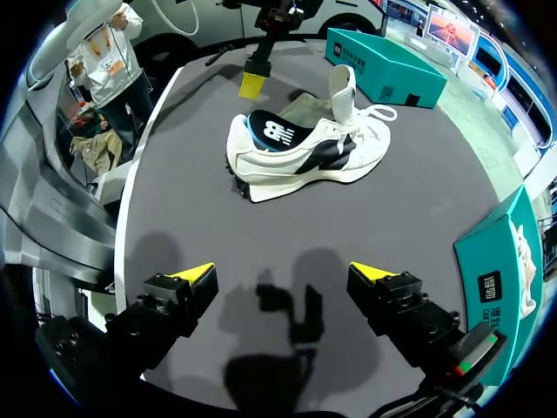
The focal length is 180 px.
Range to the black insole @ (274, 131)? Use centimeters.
22.3 cm

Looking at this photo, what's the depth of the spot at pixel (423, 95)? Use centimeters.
37.4 cm

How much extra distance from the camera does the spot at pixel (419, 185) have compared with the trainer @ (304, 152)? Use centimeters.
6.9 cm

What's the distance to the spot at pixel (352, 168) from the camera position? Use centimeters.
27.2 cm

